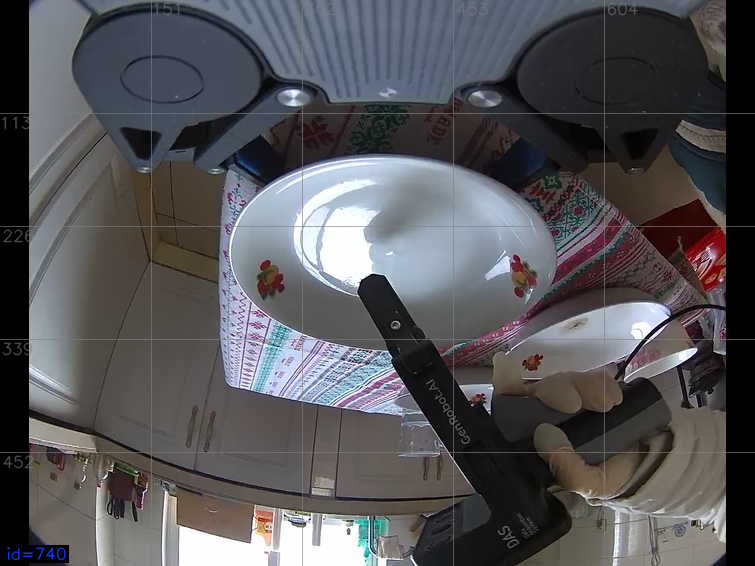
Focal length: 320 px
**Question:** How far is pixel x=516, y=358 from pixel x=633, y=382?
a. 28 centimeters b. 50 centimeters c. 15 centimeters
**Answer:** c

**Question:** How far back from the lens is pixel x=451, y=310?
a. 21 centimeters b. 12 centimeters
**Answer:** a

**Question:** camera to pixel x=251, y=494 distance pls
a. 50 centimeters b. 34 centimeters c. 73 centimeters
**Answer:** c

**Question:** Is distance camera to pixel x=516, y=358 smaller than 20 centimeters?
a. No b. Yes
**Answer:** a

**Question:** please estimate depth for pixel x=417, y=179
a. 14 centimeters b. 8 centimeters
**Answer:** a

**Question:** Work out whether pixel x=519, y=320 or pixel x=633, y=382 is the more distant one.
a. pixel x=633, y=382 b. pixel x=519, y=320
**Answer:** b

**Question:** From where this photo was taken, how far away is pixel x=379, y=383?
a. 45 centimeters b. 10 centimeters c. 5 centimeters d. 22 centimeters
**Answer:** a

